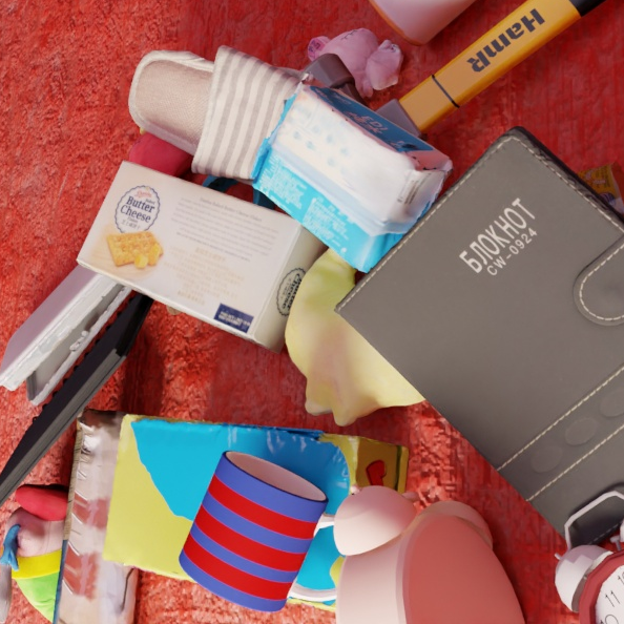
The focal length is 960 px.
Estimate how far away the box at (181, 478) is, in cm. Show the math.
Edge pixels: (118, 440), (406, 484)
Real size ≈ 21.7 cm
Size in the image = sqrt((406 - 118)^2 + (484 - 440)^2) = 291 px
Depth = focal length * real size / size in the image = 960 * 21.7 / 291 = 71.6 cm
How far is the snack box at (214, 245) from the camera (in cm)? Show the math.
Edge pixels: (99, 208), (295, 294)
Real size ≈ 18.6 cm
Size in the image = sqrt((295 - 99)^2 + (294 - 208)^2) = 214 px
Depth = focal length * real size / size in the image = 960 * 18.6 / 214 = 83.4 cm
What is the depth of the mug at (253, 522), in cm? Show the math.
Edge pixels: (279, 465), (223, 598)
Real size ≈ 9.3 cm
Size in the image = sqrt((279 - 223)^2 + (598 - 465)^2) = 144 px
Depth = focal length * real size / size in the image = 960 * 9.3 / 144 = 62.0 cm
